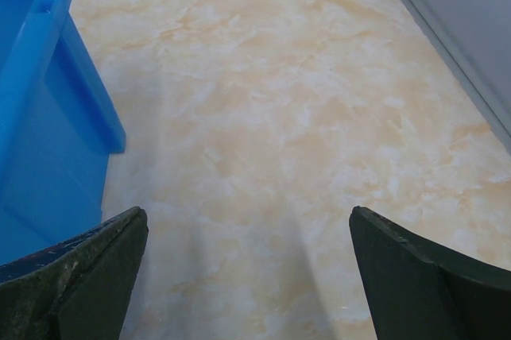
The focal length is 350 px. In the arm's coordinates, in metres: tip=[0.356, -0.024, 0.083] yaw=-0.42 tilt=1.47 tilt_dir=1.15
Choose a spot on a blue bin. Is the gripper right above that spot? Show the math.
Blue bin: pixel (20, 113)
Going straight down, the gripper lands at: (251, 266)
Gap right in the image ≈ -0.086 m
Gap up in the image ≈ 0.021 m
Image right, in the arm's axes = (cos(yaw), sin(yaw)) = (cos(-0.42), sin(-0.42)) = (0.913, -0.408)
Image up, in the arm's axes = (-sin(yaw), cos(yaw)) = (0.408, 0.913)
Move = gap right · image right + gap up · image up = -0.086 · (0.913, -0.408) + 0.021 · (0.408, 0.913) = (-0.070, 0.054) m
Goal = tip + move = (0.356, -0.024) + (-0.070, 0.054) = (0.286, 0.030) m
Distance to move = √((-0.070)² + 0.054²) = 0.088 m
Lined up (within 0.02 m)? 0.088 ≥ 0.02, so no
